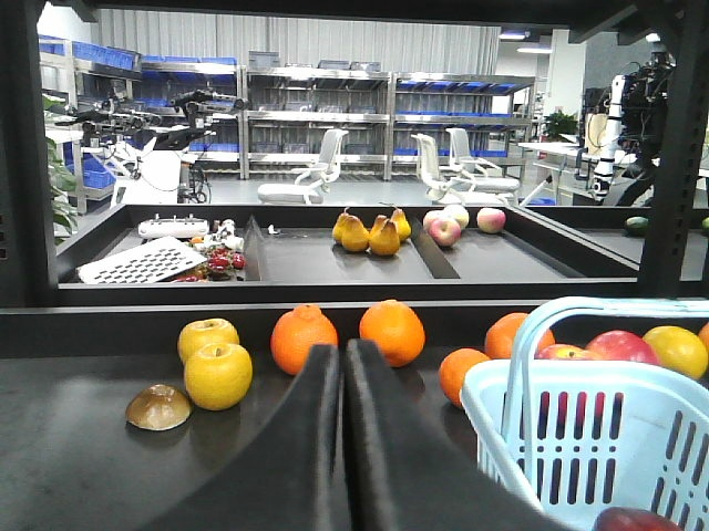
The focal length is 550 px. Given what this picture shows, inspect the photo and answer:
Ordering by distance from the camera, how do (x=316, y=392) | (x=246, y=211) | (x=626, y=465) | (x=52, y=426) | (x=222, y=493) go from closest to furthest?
(x=222, y=493), (x=316, y=392), (x=626, y=465), (x=52, y=426), (x=246, y=211)

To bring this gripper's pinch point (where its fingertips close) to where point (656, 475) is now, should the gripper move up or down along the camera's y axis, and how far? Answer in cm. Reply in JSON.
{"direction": "down", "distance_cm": 16.8}

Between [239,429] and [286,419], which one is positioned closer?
[286,419]

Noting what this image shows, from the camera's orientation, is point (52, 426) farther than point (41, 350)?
No

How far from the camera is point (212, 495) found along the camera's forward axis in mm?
65

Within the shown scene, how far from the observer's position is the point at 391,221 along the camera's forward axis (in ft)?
4.384

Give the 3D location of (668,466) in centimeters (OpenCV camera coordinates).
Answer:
(27.1, 18.6, 46.0)

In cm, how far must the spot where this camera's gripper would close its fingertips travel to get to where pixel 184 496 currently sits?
47.3

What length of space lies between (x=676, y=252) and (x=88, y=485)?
35.50 inches

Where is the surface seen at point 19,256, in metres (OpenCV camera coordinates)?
(-0.454, 0.018, 0.776)

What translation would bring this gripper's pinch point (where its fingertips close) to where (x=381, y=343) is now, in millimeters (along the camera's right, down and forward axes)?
(53, 107, 631)

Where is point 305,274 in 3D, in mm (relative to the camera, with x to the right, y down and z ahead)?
(-81, 68, 1184)

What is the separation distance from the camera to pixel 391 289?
94.3 cm

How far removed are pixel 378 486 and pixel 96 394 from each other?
715 mm

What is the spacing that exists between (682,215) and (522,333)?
696 mm

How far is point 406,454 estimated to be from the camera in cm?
7.5

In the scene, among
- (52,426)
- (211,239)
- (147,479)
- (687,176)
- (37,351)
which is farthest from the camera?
(211,239)

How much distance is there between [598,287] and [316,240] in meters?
0.720

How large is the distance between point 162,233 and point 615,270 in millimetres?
1024

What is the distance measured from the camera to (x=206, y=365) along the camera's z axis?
2.119 ft

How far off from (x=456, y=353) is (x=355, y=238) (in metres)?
0.680

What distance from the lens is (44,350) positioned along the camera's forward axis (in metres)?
0.784

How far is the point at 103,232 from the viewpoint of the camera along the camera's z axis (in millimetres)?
1312

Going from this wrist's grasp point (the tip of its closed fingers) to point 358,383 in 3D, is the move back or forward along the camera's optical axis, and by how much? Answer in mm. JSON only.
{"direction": "back", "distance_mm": 25}

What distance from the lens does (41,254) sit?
816 mm

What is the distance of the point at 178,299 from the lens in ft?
2.948

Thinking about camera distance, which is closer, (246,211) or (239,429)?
(239,429)
